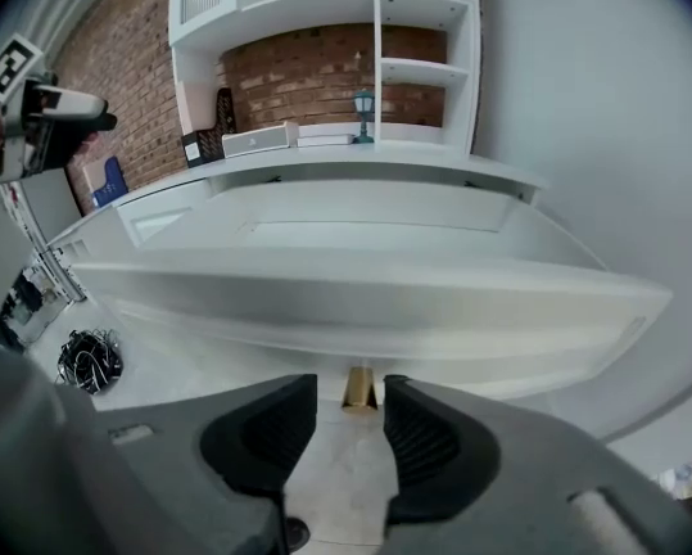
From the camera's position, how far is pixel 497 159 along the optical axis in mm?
497

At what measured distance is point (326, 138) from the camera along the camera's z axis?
1.610 feet

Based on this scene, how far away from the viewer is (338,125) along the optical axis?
25.90 inches

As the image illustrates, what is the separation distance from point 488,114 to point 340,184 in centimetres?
72.9

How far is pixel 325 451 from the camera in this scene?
49.4 centimetres

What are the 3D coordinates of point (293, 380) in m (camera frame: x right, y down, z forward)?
(-0.027, 0.053, 0.092)

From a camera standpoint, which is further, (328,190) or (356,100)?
(356,100)

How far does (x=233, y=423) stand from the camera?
49mm

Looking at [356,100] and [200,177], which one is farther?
[356,100]

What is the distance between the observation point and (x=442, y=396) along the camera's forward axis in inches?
2.70

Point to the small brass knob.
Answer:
[358,386]

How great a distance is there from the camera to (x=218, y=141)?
60.1cm

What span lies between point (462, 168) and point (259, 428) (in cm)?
33.8

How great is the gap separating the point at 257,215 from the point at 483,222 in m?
0.415

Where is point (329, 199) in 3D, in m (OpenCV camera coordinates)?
(-0.030, -0.135, 0.322)

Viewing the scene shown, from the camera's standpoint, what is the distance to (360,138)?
1.949ft

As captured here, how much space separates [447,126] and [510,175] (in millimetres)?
538
